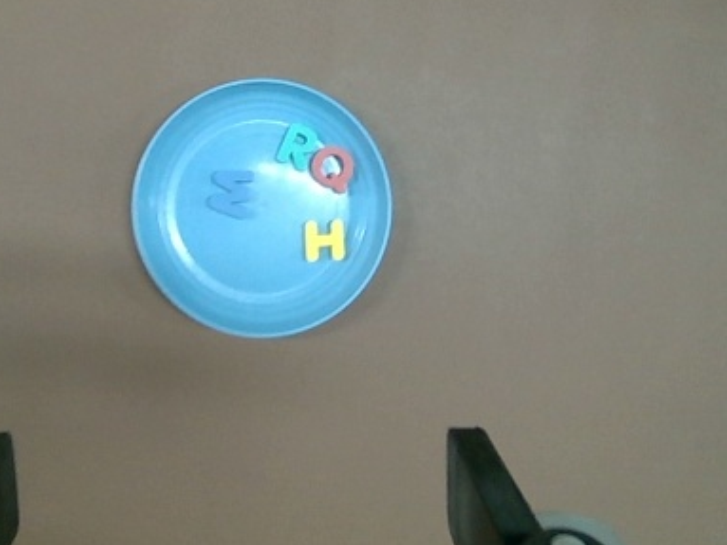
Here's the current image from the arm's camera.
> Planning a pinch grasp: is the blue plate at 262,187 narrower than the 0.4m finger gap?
Yes.
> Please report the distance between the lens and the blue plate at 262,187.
Close to 0.578m.
